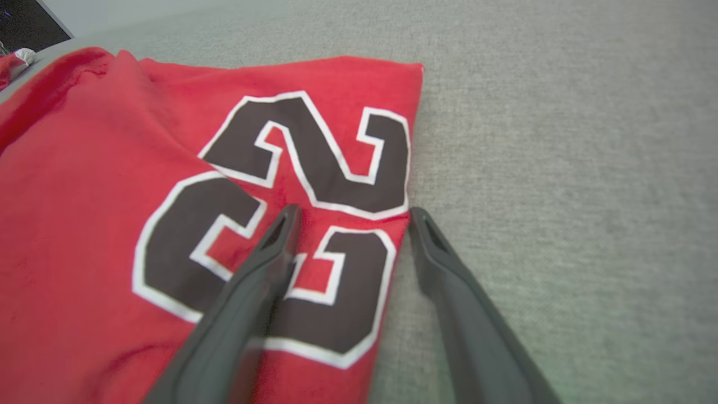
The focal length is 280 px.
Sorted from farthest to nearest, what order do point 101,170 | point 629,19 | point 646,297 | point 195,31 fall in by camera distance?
point 195,31 → point 629,19 → point 101,170 → point 646,297

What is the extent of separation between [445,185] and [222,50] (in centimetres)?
19.8

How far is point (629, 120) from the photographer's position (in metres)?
0.106

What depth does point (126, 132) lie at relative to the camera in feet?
0.359

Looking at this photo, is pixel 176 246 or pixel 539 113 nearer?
pixel 176 246

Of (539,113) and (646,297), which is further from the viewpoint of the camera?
(539,113)

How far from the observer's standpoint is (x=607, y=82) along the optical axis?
0.120m

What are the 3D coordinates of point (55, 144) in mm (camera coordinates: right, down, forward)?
(-138, -25, 118)

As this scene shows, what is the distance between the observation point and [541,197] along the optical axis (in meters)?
0.095

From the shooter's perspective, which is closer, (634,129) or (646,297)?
(646,297)

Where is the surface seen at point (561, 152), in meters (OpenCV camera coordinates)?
(0.078, -0.017, 0.103)

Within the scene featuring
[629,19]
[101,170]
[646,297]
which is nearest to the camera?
[646,297]

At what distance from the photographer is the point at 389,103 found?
108 mm

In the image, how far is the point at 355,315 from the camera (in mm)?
75

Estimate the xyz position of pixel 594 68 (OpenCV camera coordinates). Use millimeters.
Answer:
(113, -62, 126)

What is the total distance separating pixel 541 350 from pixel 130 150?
154 mm

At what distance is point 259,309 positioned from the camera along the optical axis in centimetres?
7.0

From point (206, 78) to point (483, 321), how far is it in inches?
6.21

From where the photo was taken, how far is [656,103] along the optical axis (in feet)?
0.358

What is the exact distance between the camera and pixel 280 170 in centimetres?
10.3

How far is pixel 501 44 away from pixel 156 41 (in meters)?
0.294

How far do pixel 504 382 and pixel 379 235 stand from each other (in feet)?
0.167

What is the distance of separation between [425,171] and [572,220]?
52 millimetres
